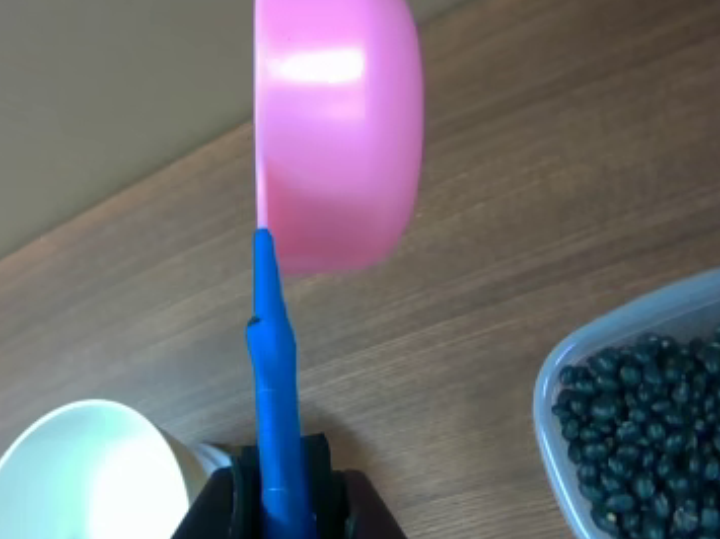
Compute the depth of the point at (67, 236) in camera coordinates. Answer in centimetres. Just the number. 59.0
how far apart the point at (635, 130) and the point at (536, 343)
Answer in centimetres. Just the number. 14.4
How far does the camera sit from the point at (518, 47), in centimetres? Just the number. 46.9
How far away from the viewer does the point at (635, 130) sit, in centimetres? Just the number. 41.2
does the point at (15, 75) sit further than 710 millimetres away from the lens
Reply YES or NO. NO
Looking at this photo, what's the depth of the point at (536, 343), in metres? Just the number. 0.387
